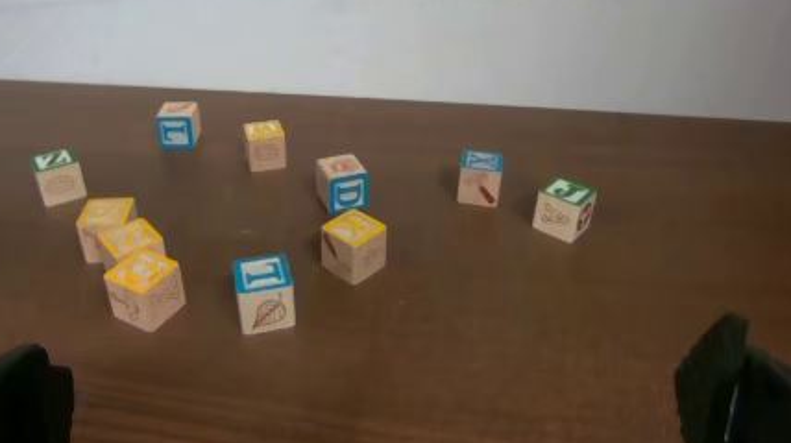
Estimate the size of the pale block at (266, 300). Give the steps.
Actual size ≈ 4.0 cm
Edge pixels: (260, 258), (270, 329)
Size in pixels = √((270 − 260)² + (329 − 258)²) = 72 px
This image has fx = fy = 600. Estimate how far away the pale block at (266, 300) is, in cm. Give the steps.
Depth = focal length × actual size / size in pixels = 600 × 4.0 / 72 = 33.3 cm
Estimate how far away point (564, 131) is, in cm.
56.3
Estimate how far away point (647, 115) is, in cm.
59.4
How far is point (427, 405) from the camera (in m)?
0.294
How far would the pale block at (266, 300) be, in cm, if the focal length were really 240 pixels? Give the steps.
Depth = focal length × actual size / size in pixels = 240 × 4.0 / 72 = 13.3 cm
